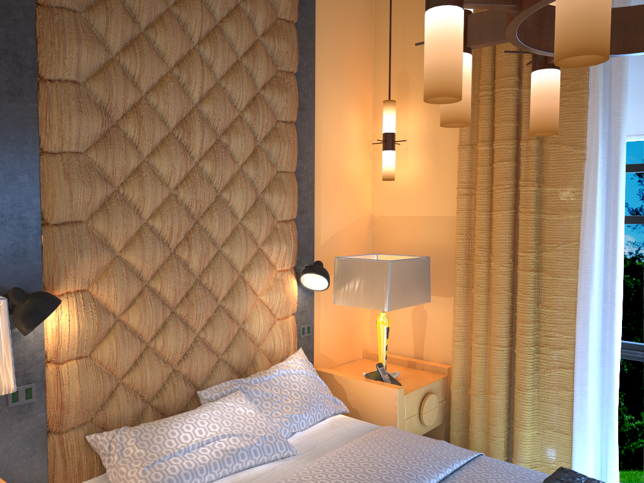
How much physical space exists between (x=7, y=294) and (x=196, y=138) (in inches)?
44.4

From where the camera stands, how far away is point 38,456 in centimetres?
231

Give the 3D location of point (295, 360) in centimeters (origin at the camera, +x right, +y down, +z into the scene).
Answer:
(-15, 63, 326)

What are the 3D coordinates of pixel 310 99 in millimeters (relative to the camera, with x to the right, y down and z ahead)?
(-73, -960, 3487)

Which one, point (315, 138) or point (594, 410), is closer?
point (594, 410)

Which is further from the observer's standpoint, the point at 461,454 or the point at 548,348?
the point at 548,348

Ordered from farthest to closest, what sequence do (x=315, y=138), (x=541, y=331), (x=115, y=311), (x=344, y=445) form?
(x=315, y=138) → (x=541, y=331) → (x=344, y=445) → (x=115, y=311)

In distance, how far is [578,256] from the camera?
307 centimetres

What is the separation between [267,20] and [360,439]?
231 centimetres

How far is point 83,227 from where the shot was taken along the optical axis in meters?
2.39

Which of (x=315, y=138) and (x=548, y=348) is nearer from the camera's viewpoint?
(x=548, y=348)

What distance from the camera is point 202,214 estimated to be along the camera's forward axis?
9.44 ft

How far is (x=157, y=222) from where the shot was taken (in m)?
2.66

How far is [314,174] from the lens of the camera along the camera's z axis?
3.55m

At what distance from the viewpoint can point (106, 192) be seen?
8.06ft

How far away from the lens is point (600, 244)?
3037 millimetres

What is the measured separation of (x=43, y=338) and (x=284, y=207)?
58.7 inches

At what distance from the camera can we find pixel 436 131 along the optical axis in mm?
3765

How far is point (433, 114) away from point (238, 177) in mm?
1512

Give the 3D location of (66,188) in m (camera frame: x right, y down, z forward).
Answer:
(-1.05, -0.27, 2.30)

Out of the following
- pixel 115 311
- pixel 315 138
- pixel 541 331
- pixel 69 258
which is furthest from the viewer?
pixel 315 138

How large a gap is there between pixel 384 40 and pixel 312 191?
1321mm

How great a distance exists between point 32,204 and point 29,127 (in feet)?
1.00
